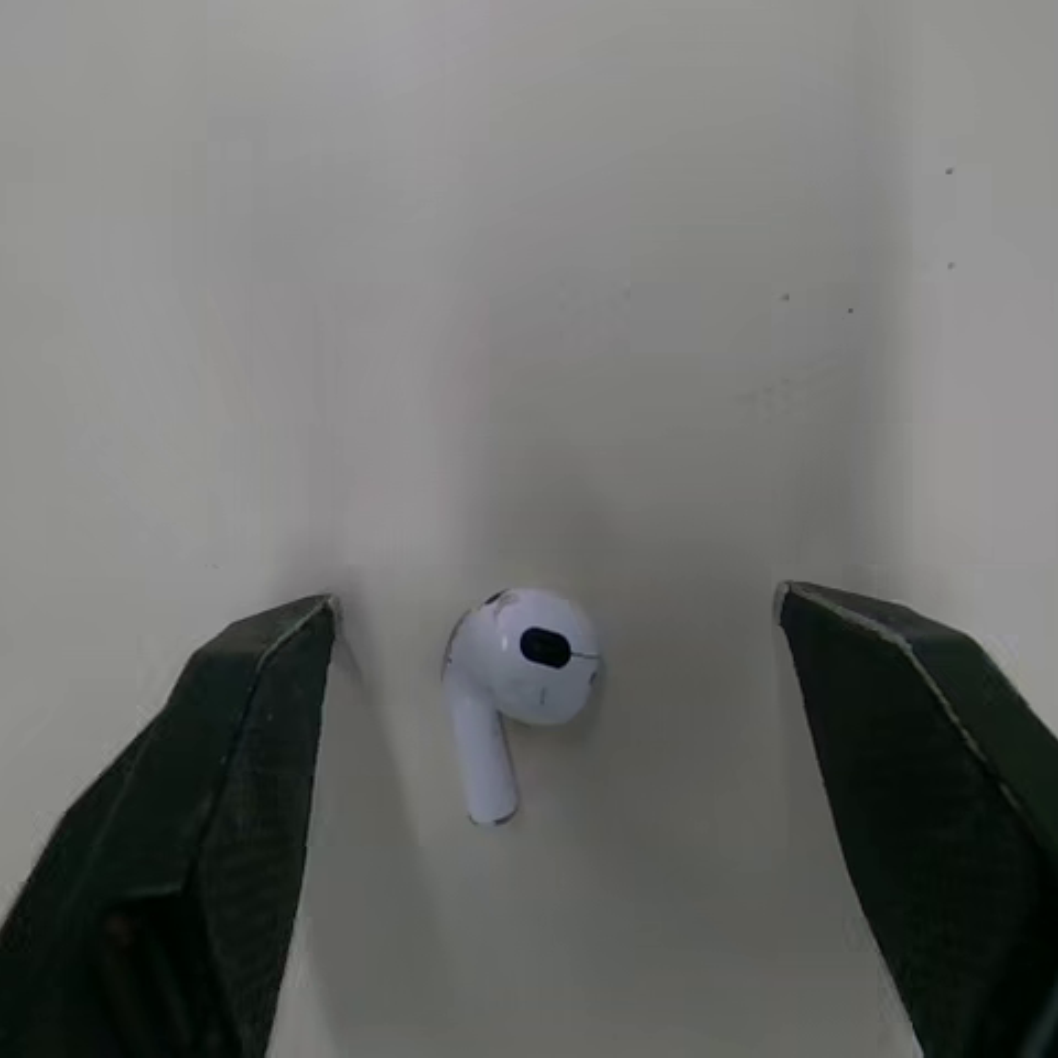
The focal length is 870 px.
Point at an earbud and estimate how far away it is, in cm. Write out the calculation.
Pixel: (521, 655)
Edges: (459, 759), (563, 601)
Size in pixels = sqrt((563 - 459)^2 + (759 - 601)^2) = 189 px
Physical size ≈ 2.3 cm
Distance = focal length * physical size / size in pixels = 870 * 2.3 / 189 = 10.6 cm
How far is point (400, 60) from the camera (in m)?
0.093
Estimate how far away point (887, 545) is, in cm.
10.4
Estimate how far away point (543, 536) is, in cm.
10.2
